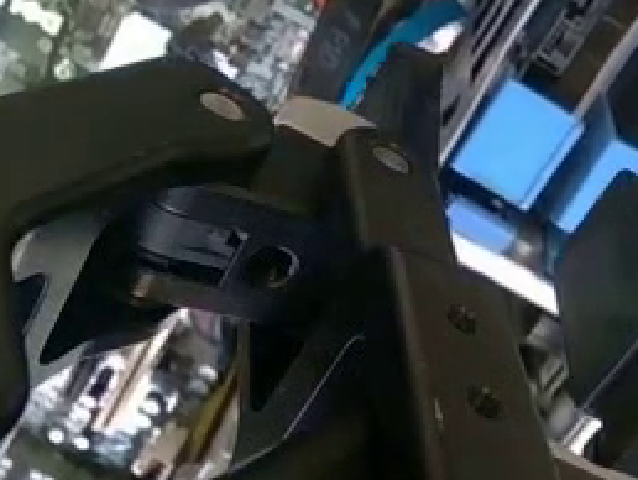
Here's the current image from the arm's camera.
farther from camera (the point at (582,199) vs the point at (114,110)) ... the point at (582,199)
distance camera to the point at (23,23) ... 15.1 inches
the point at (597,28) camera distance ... 8.6 inches
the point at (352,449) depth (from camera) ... 3.3 inches
